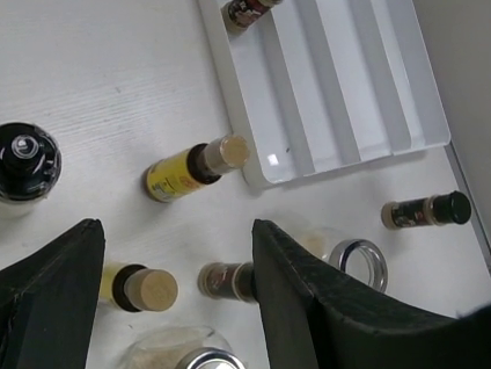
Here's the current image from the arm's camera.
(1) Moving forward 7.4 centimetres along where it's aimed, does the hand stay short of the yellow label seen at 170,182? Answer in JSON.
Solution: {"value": true}
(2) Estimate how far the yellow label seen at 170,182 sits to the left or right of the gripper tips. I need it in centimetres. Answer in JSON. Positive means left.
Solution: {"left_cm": 1.7}
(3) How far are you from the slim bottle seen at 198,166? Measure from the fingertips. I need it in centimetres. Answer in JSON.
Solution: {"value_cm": 22.7}
